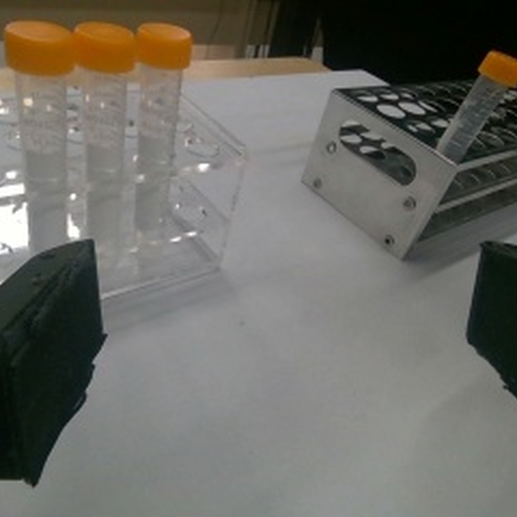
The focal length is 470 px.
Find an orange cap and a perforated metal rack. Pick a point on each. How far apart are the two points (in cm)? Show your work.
Orange cap: pixel (37, 39), depth ≈ 14.1 cm
Perforated metal rack: pixel (429, 203), depth ≈ 27.9 cm
Difference in the image plane ≈ 18.0 cm
Depth difference = 27.9 − 14.1 = 13.8 cm
Total distance = √(difference in the image plane² + depth difference²) = √(18.0² + 13.8²) = 22.7 cm
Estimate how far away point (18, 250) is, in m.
0.190
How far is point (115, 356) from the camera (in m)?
0.204
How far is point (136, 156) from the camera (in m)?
0.197
